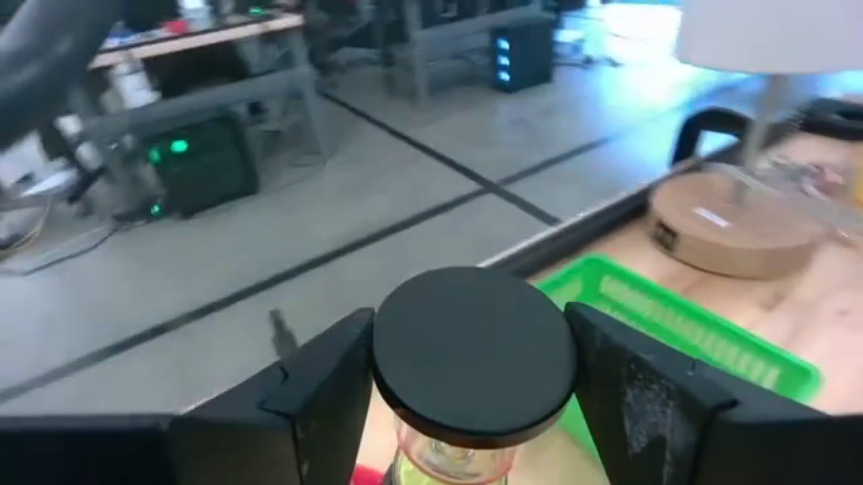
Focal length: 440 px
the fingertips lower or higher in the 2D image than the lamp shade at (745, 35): lower
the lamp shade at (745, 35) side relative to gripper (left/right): right
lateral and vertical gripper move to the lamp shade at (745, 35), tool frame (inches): right: 8 / up: 4
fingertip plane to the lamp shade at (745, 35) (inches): 9
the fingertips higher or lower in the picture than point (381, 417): higher
